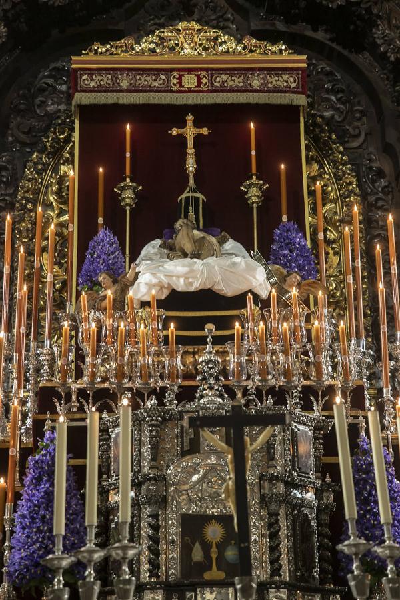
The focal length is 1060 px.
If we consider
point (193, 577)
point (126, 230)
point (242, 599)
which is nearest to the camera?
point (242, 599)

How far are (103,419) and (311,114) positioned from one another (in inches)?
201

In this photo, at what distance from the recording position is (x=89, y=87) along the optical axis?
37.4 ft

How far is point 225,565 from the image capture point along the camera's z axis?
294 inches

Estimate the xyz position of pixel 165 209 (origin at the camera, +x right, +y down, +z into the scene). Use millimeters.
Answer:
(-365, -961, 11289)

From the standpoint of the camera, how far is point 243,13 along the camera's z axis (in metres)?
12.5

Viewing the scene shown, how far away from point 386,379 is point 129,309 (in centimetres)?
245

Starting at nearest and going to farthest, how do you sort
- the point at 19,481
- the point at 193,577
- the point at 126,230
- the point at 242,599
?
the point at 242,599 < the point at 193,577 < the point at 19,481 < the point at 126,230

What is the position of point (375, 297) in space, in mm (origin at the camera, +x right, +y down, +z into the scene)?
(1853, -25, 11195)

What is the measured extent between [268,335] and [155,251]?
77.6 inches

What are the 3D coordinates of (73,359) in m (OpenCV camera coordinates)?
(-1.13, 0.53, 9.47)

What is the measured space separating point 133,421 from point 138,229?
141 inches

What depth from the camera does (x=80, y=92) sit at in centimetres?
1136

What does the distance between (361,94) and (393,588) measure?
8365 mm

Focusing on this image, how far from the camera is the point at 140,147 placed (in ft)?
37.8

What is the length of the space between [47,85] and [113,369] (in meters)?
5.03

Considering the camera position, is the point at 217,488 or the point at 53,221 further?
the point at 53,221

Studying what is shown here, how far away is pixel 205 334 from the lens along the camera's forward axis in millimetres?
9320

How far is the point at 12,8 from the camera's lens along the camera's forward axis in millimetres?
11633

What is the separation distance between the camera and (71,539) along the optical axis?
25.1 ft

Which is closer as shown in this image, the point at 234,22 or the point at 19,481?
the point at 19,481

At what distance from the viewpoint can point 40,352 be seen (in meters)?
9.48

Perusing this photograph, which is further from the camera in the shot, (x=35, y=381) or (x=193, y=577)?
(x=35, y=381)
